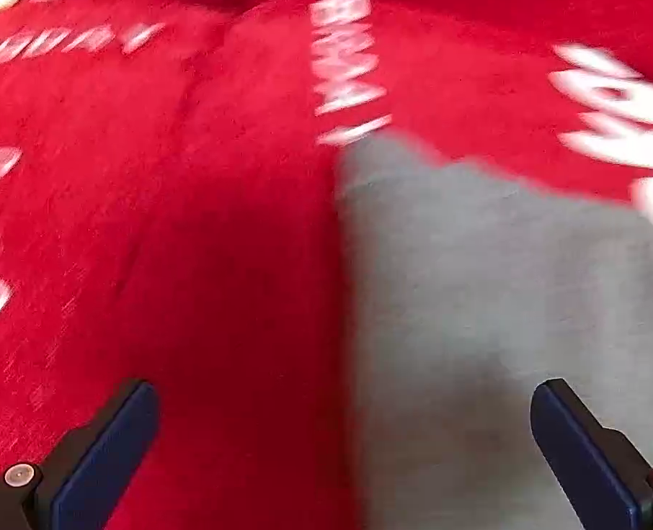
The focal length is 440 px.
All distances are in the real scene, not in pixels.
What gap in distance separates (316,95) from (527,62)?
19.4 cm

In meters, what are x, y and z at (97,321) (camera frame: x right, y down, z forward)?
(-0.115, 0.029, 0.201)

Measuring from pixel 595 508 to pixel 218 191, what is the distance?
8.85 inches

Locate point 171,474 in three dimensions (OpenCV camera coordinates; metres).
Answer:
(-0.065, 0.088, 0.164)

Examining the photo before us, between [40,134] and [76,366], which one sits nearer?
[76,366]

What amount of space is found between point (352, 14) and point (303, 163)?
0.177 meters

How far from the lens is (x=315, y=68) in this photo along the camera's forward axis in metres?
0.294

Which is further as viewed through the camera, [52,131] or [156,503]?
[52,131]

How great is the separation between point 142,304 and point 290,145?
122mm

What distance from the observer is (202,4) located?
13.51 inches

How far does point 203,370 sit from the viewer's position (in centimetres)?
18.7

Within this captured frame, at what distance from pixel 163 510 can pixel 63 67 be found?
300 mm

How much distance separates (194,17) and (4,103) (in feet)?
0.591

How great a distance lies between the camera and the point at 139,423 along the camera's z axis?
100 millimetres

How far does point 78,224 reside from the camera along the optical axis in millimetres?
219

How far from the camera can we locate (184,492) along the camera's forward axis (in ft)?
0.528

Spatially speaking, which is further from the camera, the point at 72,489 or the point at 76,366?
the point at 76,366

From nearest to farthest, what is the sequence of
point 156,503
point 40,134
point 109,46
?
1. point 156,503
2. point 40,134
3. point 109,46

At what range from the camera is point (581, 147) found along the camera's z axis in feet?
0.906

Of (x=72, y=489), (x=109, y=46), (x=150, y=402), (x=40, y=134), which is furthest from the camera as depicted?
(x=109, y=46)

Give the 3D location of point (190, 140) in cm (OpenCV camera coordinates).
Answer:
(-8.8, -8.0, 27.0)

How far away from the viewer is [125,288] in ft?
0.705

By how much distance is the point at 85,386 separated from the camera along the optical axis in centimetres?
18.5
